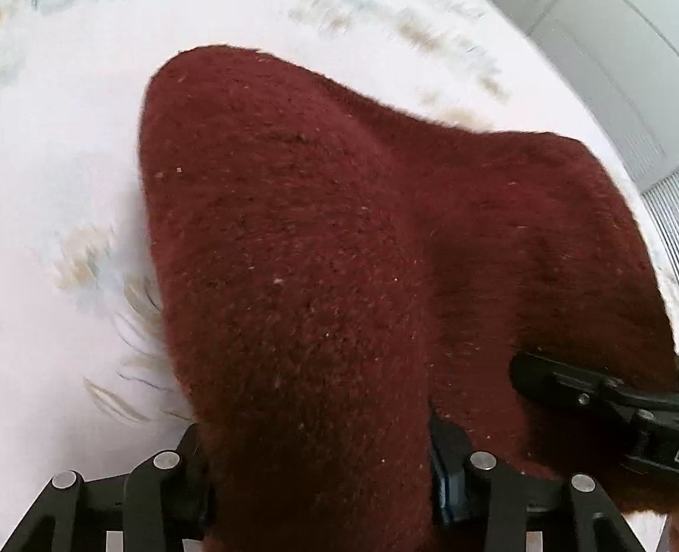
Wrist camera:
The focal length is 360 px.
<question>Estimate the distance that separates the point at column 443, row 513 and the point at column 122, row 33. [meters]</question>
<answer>Straight line: 0.397 meters.</answer>
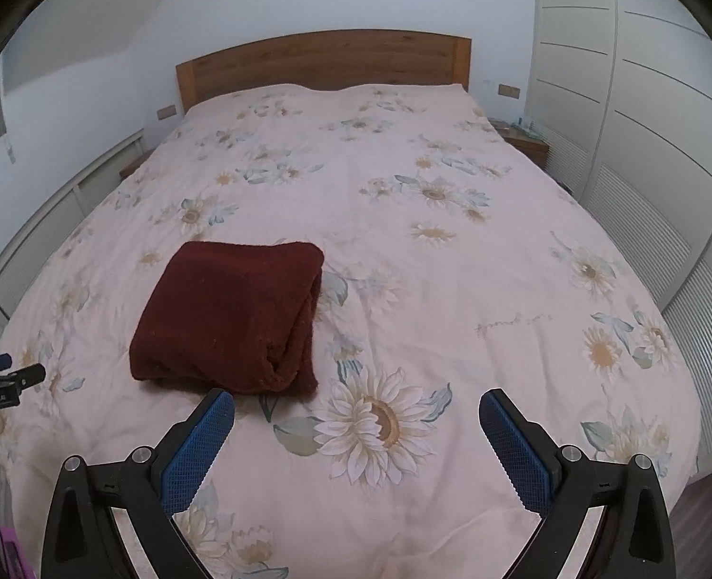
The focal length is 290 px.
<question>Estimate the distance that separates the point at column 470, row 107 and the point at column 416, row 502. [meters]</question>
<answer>Straight line: 1.590 meters.</answer>
